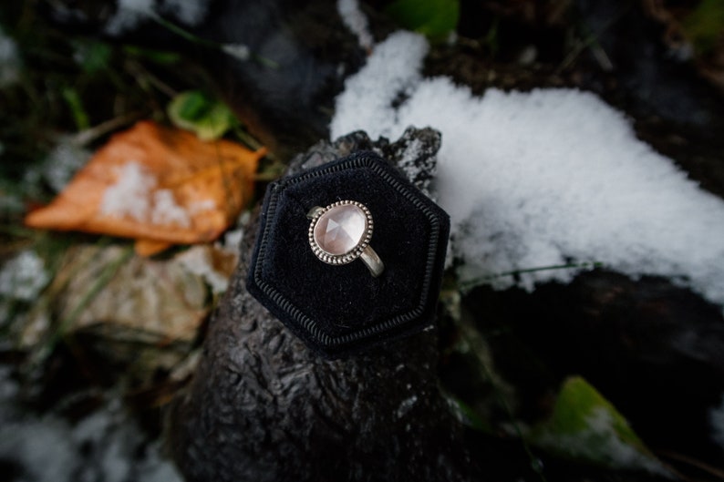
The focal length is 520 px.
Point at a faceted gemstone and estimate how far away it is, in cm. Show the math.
Pixel: (340, 229)
Edge pixels: (319, 246), (362, 210)
Span in the image = √((362 - 319)² + (246 - 210)²) = 56 px
Physical span ≈ 1.4 cm
Depth = focal length · physical span / span in the image = 520 · 1.4 / 56 = 13.0 cm
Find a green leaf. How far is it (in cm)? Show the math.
Pixel: (591, 431)
Edge pixels: (553, 411), (667, 473)
Span in the image = √((667 - 553)² + (473 - 411)²) = 130 px
Physical span ≈ 4.1 cm
Depth = focal length · physical span / span in the image = 520 · 4.1 / 130 = 16.4 cm
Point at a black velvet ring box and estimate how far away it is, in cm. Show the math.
Pixel: (349, 286)
Edge pixels: (254, 295), (448, 217)
Span in the image = √((448 - 254)² + (295 - 217)²) = 209 px
Physical span ≈ 5.5 cm
Depth = focal length · physical span / span in the image = 520 · 5.5 / 209 = 13.7 cm
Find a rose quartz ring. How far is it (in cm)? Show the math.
Pixel: (344, 234)
Edge pixels: (312, 208), (383, 270)
Span in the image = √((383 - 312)² + (270 - 208)²) = 94 px
Physical span ≈ 2.3 cm
Depth = focal length · physical span / span in the image = 520 · 2.3 / 94 = 12.7 cm
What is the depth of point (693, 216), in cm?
15.9
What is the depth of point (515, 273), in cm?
17.5
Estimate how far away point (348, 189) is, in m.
0.141
